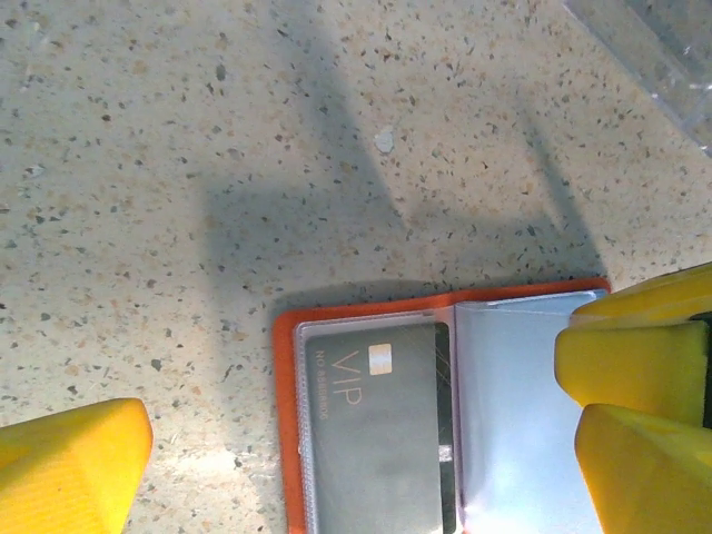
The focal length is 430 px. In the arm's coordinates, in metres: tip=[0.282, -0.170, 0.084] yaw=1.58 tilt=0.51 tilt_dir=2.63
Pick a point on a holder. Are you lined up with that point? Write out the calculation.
Holder: pixel (293, 367)
Spot straight below the gripper: (312, 351)
Offset right in the image ≈ -0.007 m
Offset up in the image ≈ -0.006 m
Image right, in the arm's axes = (cos(yaw), sin(yaw)) = (cos(1.58), sin(1.58)) = (-0.009, 1.000)
Image up, in the arm's axes = (-sin(yaw), cos(yaw)) = (-1.000, -0.009)
Move = offset right × image right + offset up × image up = -0.007 × (-0.009, 1.000) + (-0.006) × (-1.000, -0.009) = (0.006, -0.007) m
Goal = tip + move = (0.282, -0.170) + (0.006, -0.007) = (0.288, -0.177) m
Distance to move = √(0.006² + (-0.007)²) = 0.009 m
Lined up (within 0.02 m)? 0.009 < 0.02, so yes
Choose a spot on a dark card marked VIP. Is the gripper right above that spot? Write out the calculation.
Dark card marked VIP: pixel (378, 428)
Spot straight below the gripper: (312, 351)
Offset right in the image ≈ 0.027 m
Offset up in the image ≈ -0.031 m
Image right, in the arm's axes = (cos(yaw), sin(yaw)) = (cos(1.58), sin(1.58)) = (-0.009, 1.000)
Image up, in the arm's axes = (-sin(yaw), cos(yaw)) = (-1.000, -0.009)
Move = offset right × image right + offset up × image up = 0.027 × (-0.009, 1.000) + (-0.031) × (-1.000, -0.009) = (0.031, 0.027) m
Goal = tip + move = (0.282, -0.170) + (0.031, 0.027) = (0.313, -0.143) m
Distance to move = √(0.031² + 0.027²) = 0.041 m
Lined up (within 0.02 m)? 0.041 ≥ 0.02, so no
